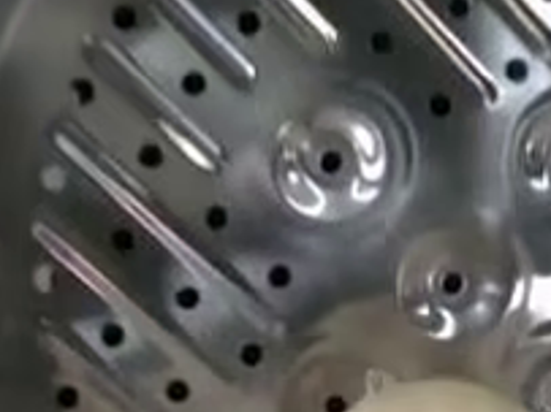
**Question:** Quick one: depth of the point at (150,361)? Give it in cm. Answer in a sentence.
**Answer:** The point at (150,361) is at a depth of 26.1 cm.

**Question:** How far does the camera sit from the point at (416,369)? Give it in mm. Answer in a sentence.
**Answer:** From the lens, the point at (416,369) is about 264 mm away.

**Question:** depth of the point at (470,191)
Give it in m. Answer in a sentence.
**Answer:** Measured from the camera, the point at (470,191) is 0.260 m away.

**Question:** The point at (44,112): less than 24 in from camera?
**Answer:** yes

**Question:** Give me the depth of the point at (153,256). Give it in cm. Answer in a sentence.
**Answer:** The point at (153,256) sits 25.9 cm from the camera.

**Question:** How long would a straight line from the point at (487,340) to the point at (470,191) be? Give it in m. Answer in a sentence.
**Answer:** The Euclidean distance from the point at (487,340) to the point at (470,191) measures 0.046 m.

